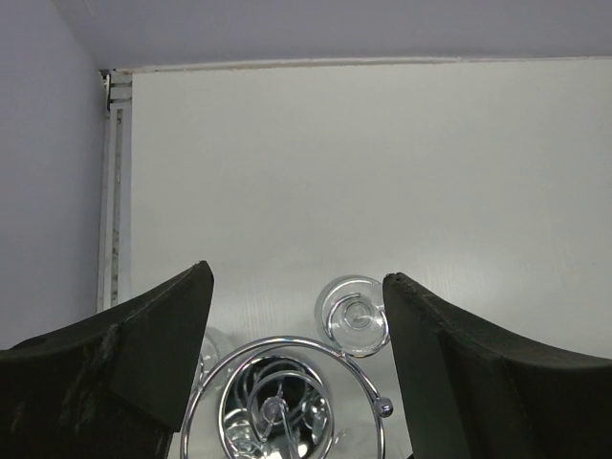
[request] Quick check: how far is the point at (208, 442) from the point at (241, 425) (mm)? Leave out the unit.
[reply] 49
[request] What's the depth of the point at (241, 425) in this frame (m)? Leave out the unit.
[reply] 0.460
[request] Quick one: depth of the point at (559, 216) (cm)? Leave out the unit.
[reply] 59.9
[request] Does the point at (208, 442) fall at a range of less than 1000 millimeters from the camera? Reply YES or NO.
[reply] YES
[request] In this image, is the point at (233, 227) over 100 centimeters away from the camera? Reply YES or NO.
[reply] NO
